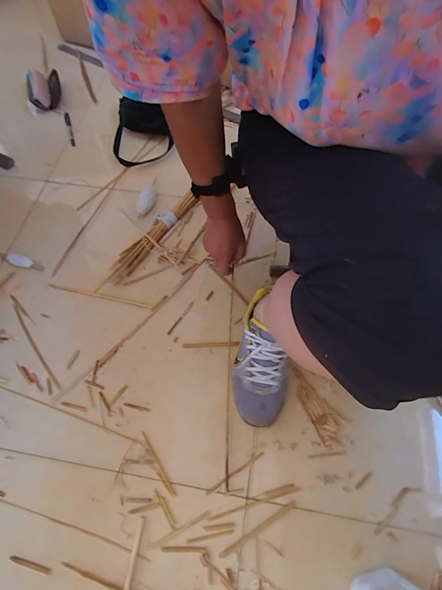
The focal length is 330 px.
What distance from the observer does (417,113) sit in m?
0.25

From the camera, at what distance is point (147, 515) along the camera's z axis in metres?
0.50

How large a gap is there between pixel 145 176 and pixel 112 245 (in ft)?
0.66

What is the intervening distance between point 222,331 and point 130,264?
24.2 centimetres

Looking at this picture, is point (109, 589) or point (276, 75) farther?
point (109, 589)

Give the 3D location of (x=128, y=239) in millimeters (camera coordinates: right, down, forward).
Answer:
(-211, -128, 755)

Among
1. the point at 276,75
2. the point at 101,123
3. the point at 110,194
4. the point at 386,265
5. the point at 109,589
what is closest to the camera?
the point at 386,265

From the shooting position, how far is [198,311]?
655 mm

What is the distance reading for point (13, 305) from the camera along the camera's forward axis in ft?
2.25

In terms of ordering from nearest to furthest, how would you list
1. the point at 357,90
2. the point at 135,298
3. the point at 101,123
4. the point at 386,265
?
the point at 386,265 < the point at 357,90 < the point at 135,298 < the point at 101,123

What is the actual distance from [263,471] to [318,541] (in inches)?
4.69

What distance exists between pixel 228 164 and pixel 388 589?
2.062 feet

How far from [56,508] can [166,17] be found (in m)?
0.63

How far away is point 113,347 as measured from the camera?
62.2 centimetres

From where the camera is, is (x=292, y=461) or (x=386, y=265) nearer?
(x=386, y=265)

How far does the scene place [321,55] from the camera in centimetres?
23.0

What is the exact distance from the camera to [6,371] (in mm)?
606

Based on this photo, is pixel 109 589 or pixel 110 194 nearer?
pixel 109 589

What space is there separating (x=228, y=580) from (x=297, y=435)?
0.22m

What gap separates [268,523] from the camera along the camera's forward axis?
497mm

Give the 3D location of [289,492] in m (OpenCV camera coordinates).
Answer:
(0.107, 0.308, 0.515)

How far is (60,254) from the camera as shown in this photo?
71.7 cm

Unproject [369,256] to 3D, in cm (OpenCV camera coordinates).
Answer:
(9.5, -2.5, 21.3)
